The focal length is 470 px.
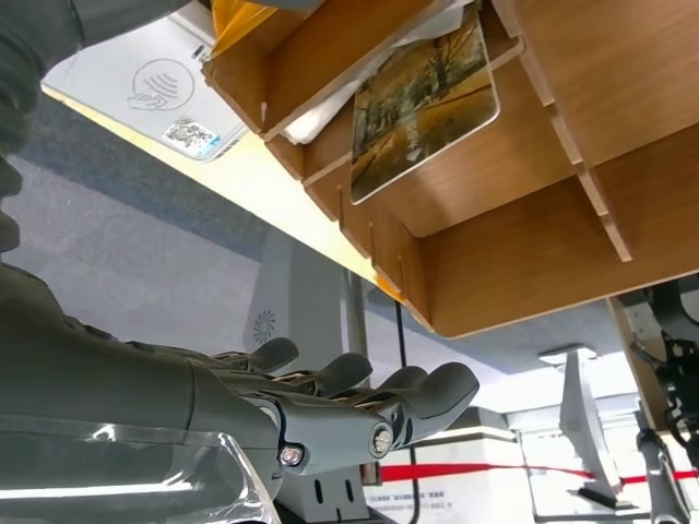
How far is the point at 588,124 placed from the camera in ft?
0.69

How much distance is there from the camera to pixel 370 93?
0.589 feet

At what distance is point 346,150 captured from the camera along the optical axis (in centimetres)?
19.0

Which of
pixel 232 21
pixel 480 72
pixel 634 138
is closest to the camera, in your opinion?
pixel 480 72

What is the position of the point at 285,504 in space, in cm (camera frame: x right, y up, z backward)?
(-14.2, -53.8, -102.3)

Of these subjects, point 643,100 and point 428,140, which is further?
point 643,100

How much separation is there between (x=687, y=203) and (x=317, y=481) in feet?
3.37

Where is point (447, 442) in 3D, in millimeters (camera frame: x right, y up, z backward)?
(1172, -2177, -5662)

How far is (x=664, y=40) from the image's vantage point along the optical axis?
184mm

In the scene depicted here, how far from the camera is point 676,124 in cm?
20.6

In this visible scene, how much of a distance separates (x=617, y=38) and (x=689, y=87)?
0.04 metres

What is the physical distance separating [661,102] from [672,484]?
1920 mm

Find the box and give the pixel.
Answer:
(568, 207)

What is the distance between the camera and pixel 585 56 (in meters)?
0.19

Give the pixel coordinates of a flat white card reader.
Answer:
(144, 83)

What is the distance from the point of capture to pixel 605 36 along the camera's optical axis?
0.19m

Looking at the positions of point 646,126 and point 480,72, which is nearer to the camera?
point 480,72

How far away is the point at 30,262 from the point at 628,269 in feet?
7.37

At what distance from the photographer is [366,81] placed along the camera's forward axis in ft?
0.61
